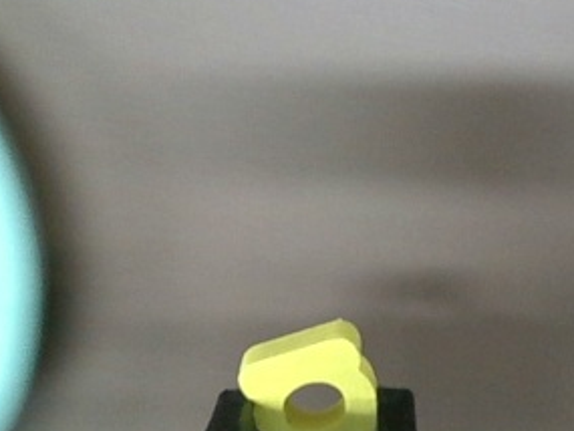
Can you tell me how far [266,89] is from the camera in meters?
0.223

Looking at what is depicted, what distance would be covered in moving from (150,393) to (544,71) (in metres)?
0.156

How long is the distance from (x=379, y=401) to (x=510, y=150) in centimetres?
9.1

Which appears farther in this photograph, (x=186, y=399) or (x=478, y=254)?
(x=186, y=399)

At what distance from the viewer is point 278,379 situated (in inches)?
6.18

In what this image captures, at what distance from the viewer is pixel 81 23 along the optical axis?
0.228m

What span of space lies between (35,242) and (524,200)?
0.148 m

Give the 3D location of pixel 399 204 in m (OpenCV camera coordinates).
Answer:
(0.033, -0.003, 0.224)

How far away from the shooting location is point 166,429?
259mm

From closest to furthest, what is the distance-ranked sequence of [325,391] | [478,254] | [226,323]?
[325,391], [478,254], [226,323]

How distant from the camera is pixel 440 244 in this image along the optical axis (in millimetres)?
225

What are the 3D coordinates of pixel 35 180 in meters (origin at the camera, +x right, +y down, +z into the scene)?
(-0.076, -0.011, 0.245)

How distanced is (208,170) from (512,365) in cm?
10.6

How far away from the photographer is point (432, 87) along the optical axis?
21.3cm

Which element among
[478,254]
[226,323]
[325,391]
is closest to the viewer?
[325,391]

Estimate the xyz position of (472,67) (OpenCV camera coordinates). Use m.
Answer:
(0.051, -0.041, 0.209)

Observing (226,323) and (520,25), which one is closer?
(520,25)

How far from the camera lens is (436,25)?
0.208 metres

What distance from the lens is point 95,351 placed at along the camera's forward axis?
0.256 metres

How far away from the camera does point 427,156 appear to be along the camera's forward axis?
0.218 metres

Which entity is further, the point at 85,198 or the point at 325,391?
the point at 85,198

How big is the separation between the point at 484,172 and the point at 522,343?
0.173 ft

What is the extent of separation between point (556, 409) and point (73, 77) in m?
0.173
